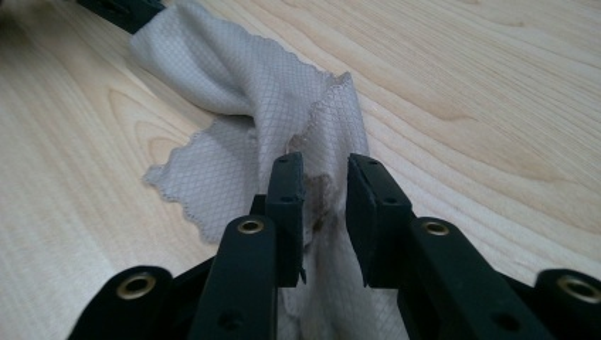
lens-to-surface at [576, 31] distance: 200 mm
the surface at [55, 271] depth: 125 mm
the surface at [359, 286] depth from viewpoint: 99 mm
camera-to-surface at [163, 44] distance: 162 mm
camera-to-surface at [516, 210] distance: 139 mm
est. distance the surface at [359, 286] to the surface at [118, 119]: 147 mm
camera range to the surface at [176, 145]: 155 mm
